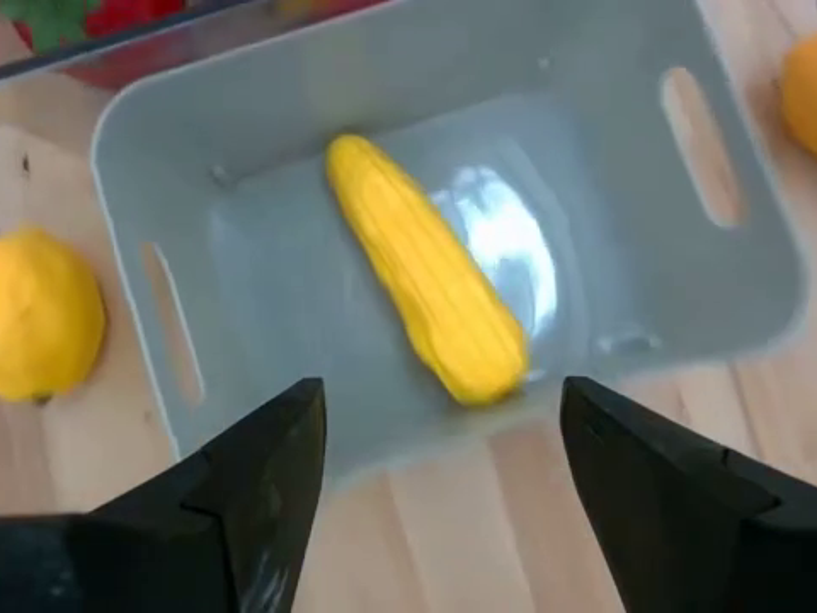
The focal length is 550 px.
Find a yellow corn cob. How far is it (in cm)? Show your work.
Location: (467, 338)
Opposite edges: (330, 147), (506, 392)
Span in the image = √((506 − 330)² + (392 − 147)²) = 302 px
Physical span ≈ 12.0 cm
Depth = focal length × physical span ÷ span in the image = 550 × 12.0 ÷ 302 = 21.9 cm
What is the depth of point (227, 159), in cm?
22.1
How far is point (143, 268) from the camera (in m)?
0.178
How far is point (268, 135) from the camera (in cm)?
21.5
